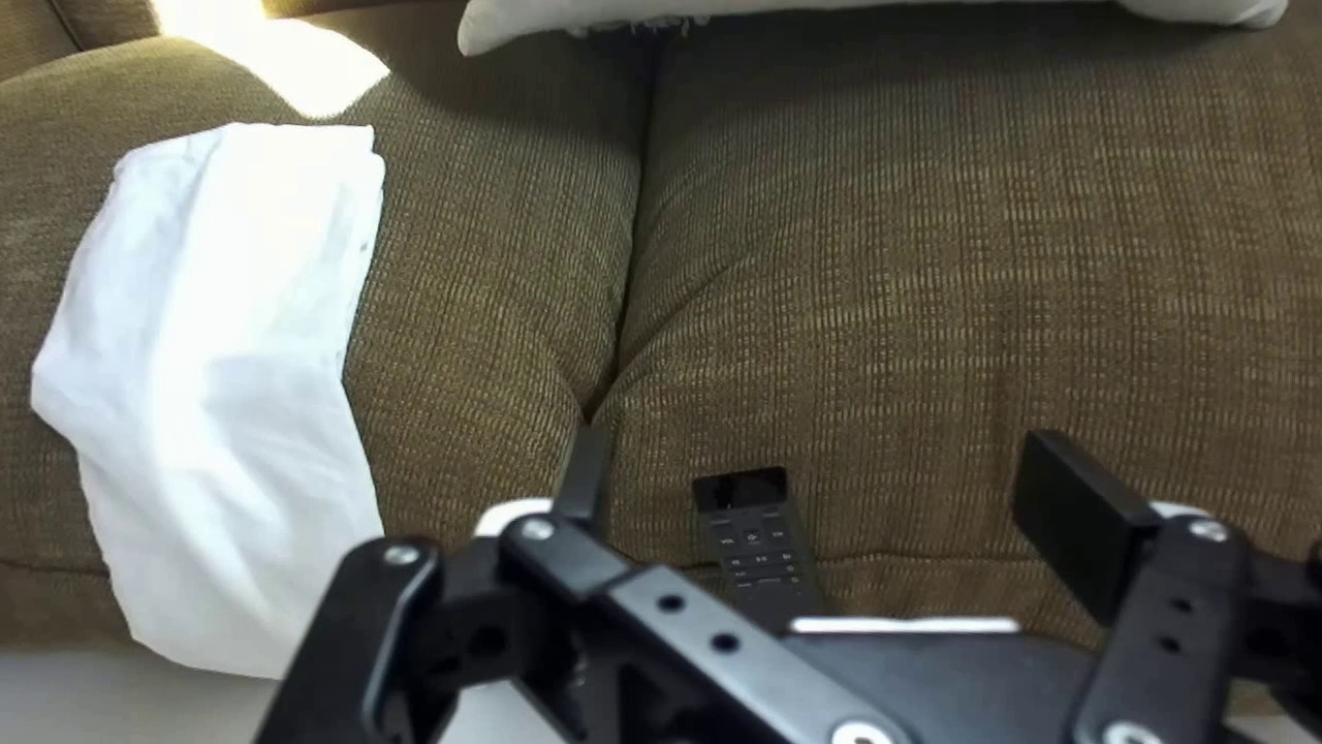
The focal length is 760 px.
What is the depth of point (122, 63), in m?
0.56
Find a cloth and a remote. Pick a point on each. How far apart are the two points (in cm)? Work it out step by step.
Cloth: pixel (239, 392), depth: about 39.3 cm
Remote: pixel (760, 537), depth: about 35.8 cm
Offset in the image plane: about 27.4 cm
Depth offset = 39.3 - 35.8 = 3.5 cm
Straight-line distance = sqrt(offset in the image plane^2 + depth offset^2) = sqrt(27.4^2 + 3.5^2) = 27.6 cm
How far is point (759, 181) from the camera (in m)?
0.45
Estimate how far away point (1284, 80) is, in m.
0.41
